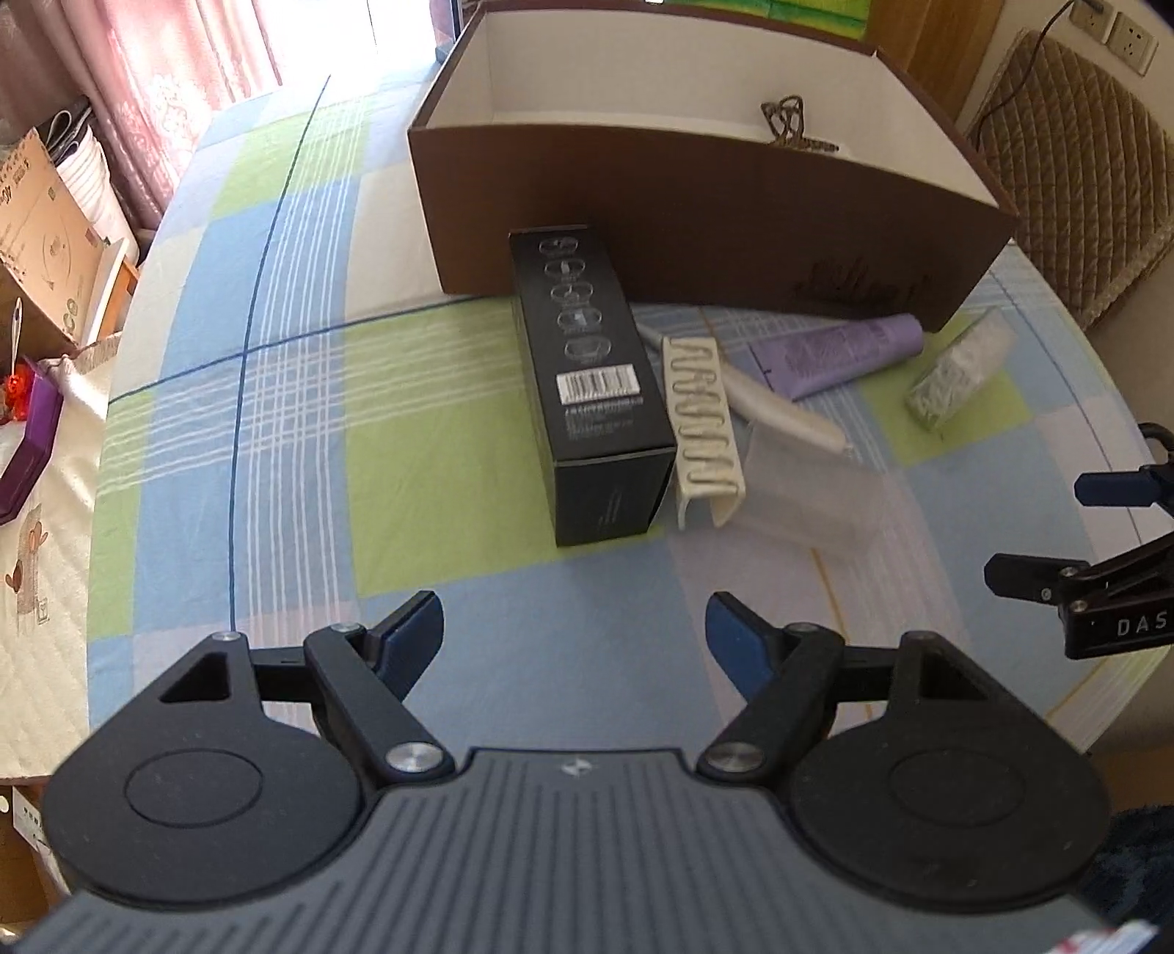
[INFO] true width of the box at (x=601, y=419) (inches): 1.8
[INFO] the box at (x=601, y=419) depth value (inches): 7.6
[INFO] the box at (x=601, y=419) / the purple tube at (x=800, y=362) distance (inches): 6.2
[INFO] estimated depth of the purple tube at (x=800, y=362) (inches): 11.3
